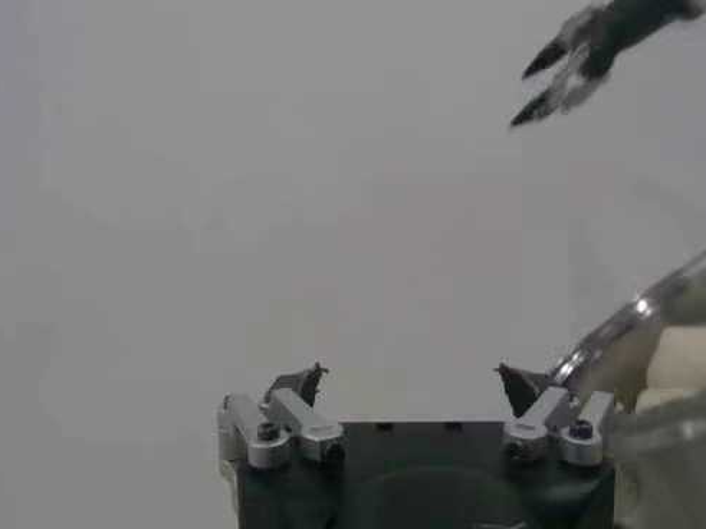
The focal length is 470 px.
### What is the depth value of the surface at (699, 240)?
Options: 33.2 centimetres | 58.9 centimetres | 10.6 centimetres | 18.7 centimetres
58.9 centimetres

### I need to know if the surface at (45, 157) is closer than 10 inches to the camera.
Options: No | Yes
No

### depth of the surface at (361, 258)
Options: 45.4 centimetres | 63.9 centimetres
63.9 centimetres

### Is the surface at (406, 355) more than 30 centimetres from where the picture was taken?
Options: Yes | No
Yes

